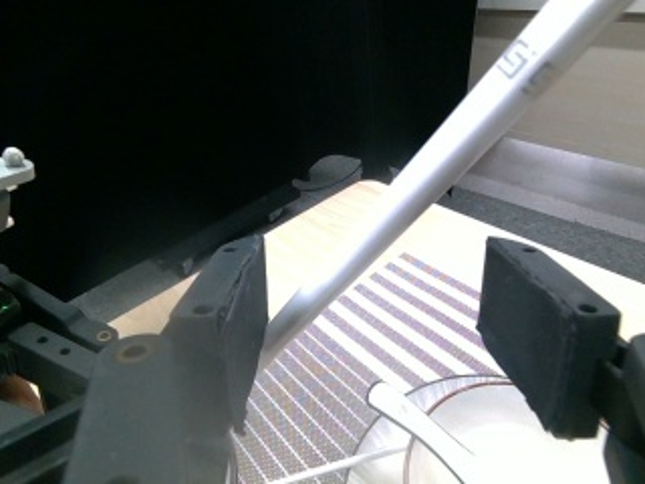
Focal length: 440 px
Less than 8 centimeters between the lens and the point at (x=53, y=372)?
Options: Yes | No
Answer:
No
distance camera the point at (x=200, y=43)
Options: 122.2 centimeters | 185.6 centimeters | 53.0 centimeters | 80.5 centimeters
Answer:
122.2 centimeters
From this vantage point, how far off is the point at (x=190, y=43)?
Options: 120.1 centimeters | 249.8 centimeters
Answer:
120.1 centimeters
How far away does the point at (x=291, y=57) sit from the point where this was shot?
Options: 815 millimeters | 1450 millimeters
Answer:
1450 millimeters
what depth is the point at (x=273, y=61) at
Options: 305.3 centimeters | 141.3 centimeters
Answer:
141.3 centimeters
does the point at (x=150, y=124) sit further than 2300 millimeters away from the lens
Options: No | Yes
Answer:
No
